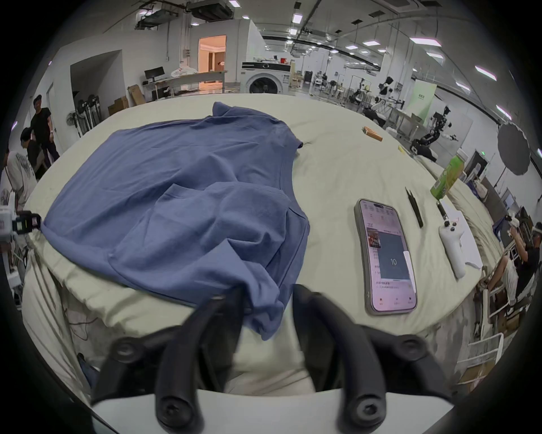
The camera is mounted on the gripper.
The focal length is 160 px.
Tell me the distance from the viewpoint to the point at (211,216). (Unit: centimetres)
16.0
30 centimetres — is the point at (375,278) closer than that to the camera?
yes
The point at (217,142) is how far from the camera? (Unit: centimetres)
31.4
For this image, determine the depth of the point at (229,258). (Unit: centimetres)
11.2
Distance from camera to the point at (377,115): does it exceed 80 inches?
yes
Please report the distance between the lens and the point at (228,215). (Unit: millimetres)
155
